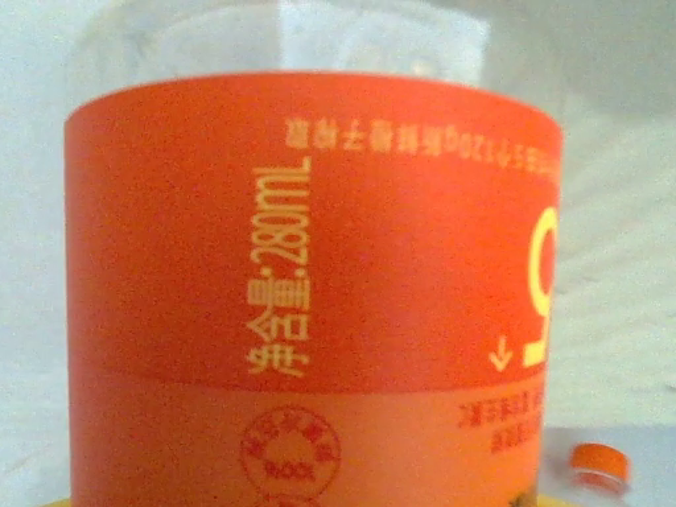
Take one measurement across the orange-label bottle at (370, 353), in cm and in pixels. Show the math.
Actual span ~ 4.9 cm
Opposite edges: (70, 353), (545, 353)
Span in pixels = 545 - 70 = 475 px
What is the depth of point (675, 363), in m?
0.160
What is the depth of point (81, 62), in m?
0.281
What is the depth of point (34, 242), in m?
0.245
